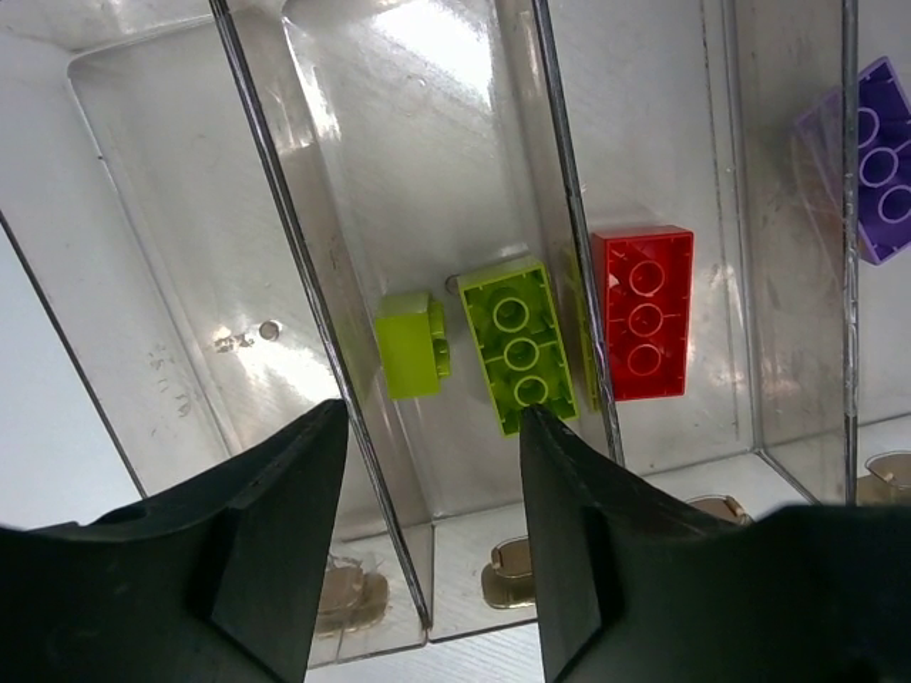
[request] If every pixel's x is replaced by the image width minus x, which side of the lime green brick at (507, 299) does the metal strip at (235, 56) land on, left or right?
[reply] right
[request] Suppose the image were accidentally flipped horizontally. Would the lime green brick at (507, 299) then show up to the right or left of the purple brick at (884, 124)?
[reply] right
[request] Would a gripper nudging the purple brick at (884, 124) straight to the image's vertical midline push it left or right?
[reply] left
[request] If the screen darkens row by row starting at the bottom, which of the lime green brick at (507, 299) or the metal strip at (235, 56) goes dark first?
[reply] the lime green brick
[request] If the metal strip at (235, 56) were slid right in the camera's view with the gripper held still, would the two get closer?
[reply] yes
